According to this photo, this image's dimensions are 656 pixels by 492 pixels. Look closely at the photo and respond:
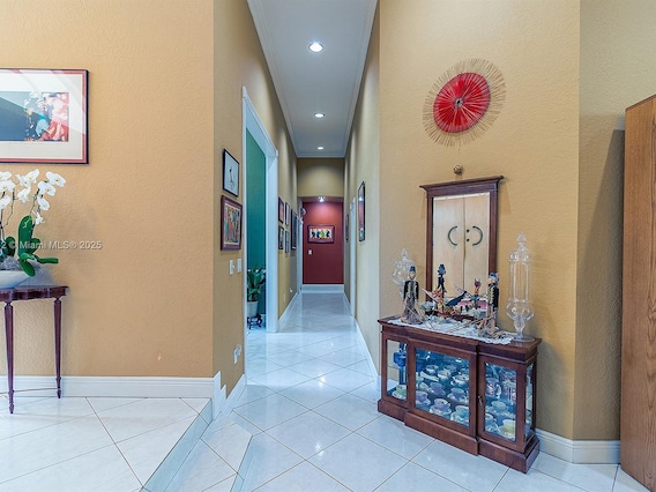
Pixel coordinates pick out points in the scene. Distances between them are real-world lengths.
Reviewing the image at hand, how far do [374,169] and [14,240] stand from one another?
290 cm

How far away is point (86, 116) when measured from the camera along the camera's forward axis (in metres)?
2.21

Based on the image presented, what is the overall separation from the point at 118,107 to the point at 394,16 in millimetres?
2358

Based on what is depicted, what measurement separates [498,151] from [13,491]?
3195 mm

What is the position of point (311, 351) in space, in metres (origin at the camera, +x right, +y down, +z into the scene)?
(-0.21, 1.33, 4.01)

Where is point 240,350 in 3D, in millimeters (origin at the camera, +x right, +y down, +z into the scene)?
(-803, 960, 2914)

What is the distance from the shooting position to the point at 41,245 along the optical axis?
7.23ft

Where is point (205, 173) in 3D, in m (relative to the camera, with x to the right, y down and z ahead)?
(-0.87, -0.51, 2.23)

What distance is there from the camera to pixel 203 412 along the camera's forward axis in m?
2.08

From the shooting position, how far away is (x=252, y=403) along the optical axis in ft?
8.70

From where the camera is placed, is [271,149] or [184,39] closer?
[184,39]

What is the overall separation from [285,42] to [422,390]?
384cm

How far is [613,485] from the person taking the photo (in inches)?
69.5

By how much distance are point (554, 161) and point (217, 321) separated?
8.23 ft

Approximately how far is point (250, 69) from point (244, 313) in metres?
2.39

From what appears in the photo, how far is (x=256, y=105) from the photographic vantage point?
3.46 metres

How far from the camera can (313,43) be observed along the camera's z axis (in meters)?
3.66

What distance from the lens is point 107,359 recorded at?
7.27ft

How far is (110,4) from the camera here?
2211 mm

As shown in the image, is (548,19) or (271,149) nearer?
(548,19)

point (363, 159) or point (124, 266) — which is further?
point (363, 159)
